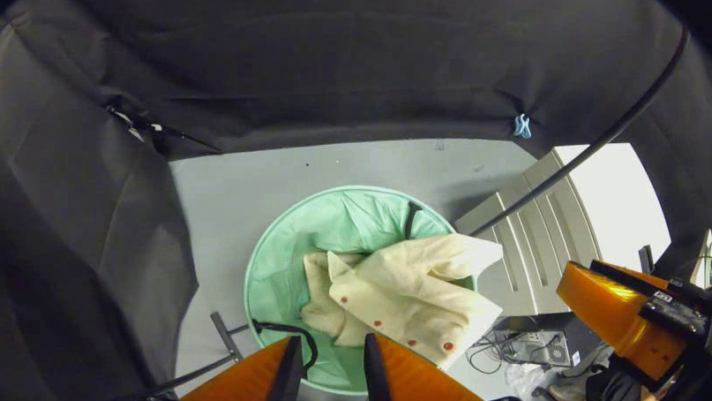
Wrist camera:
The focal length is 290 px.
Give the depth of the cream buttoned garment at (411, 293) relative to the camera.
42.4 cm
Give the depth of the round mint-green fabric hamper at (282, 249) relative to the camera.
46.6 cm
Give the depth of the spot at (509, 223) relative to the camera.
65.4 cm
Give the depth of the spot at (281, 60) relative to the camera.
62.7 cm
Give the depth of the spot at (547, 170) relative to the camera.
51.6 cm
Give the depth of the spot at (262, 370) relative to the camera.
9.5 cm
